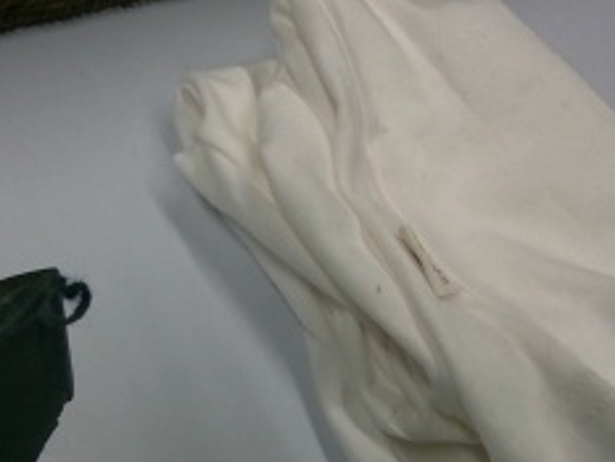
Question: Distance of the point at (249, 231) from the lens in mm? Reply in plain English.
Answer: The camera is 177 mm from the point at (249, 231).

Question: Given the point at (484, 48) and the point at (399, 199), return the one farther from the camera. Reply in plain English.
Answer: It would be the point at (484, 48).

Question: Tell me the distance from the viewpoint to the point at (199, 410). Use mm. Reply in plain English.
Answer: Estimated at 159 mm.

